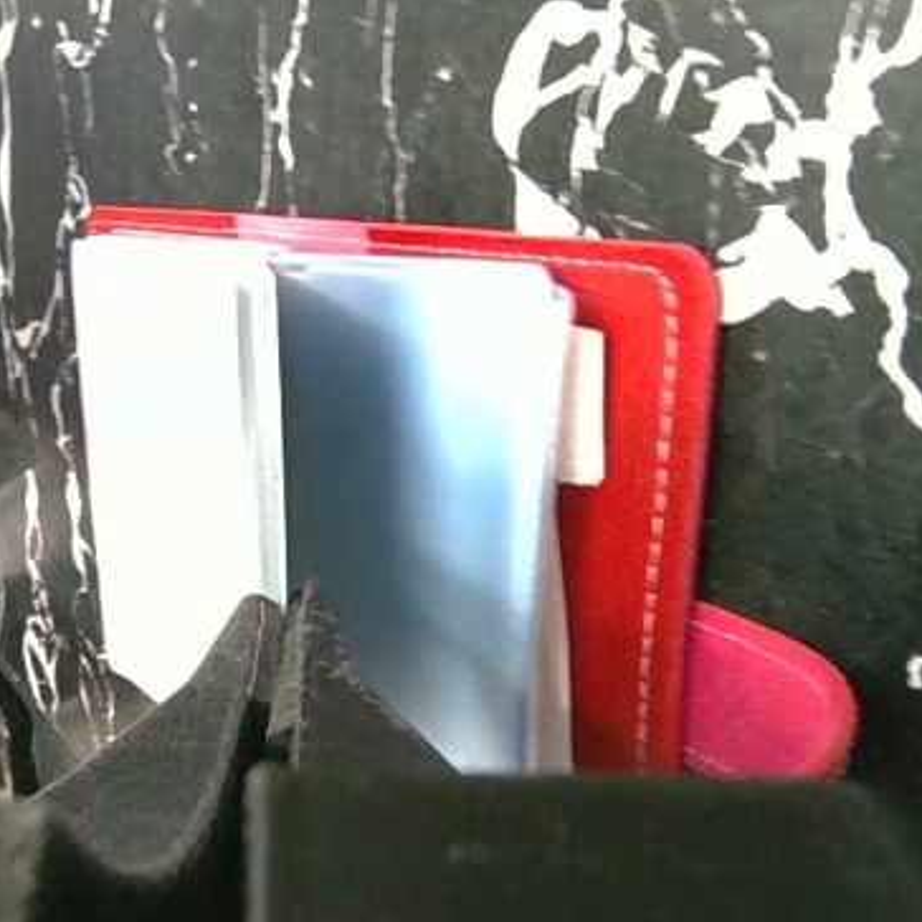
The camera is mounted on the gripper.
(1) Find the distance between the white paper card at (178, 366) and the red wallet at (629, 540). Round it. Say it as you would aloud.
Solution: nine centimetres
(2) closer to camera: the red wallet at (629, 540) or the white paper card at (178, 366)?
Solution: the red wallet
